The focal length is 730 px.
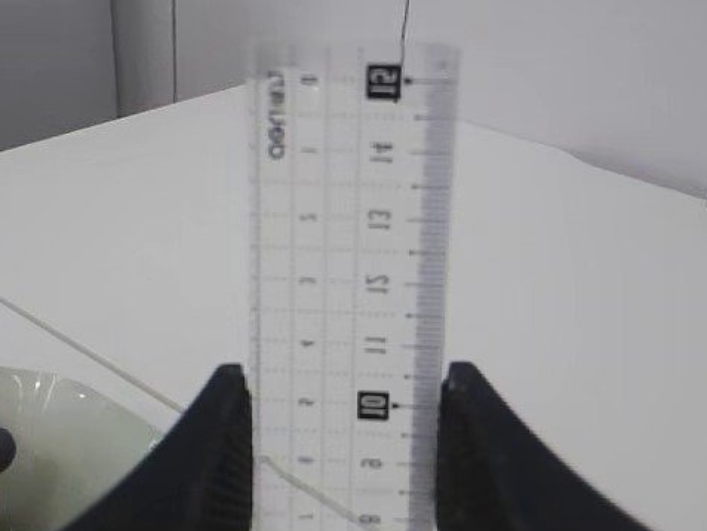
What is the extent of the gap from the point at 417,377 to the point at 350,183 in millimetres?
33

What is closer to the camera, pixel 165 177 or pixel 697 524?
pixel 697 524

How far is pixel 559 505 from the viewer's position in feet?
0.259

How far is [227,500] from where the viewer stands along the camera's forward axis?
94 mm

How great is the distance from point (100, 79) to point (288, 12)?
1.398 ft

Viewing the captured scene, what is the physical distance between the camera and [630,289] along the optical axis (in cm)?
58.4

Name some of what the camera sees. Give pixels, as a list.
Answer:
- clear ruler (349, 289)

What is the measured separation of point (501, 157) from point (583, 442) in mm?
445

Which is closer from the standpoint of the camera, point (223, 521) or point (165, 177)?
point (223, 521)

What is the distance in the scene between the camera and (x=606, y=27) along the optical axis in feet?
2.560

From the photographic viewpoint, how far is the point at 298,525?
12.5 centimetres

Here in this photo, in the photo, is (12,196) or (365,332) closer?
(365,332)

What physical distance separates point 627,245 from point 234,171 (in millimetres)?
374

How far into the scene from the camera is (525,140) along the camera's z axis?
2.851 ft

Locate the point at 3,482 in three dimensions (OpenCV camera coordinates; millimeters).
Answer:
(-160, 99, 340)

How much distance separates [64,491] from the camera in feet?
1.107

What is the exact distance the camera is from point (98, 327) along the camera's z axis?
1.570 ft

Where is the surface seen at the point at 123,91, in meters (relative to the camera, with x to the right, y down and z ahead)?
(-0.410, -0.311, 1.288)
